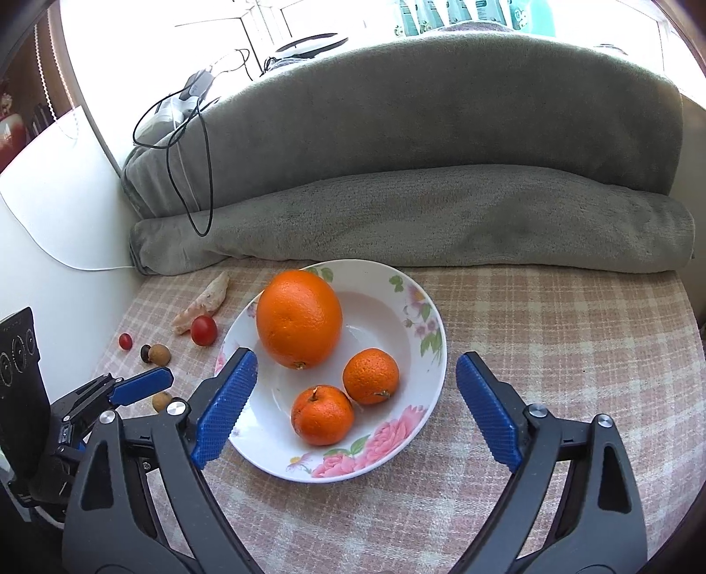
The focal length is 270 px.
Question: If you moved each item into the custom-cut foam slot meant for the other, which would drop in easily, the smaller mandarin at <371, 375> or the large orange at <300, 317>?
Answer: The smaller mandarin.

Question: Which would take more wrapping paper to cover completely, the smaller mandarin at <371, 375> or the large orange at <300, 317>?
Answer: The large orange.

